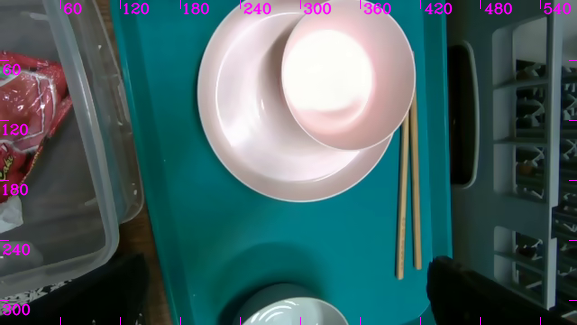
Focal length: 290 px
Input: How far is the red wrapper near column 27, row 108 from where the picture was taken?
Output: 203 millimeters
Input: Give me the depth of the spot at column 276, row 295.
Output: 268 millimeters
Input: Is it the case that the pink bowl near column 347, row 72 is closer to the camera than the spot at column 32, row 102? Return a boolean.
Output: false
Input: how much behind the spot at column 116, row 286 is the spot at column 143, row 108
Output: 158 millimeters
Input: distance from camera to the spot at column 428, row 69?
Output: 307 millimeters
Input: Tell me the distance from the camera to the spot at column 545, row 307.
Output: 263 millimeters
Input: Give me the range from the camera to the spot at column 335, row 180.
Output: 283 millimeters
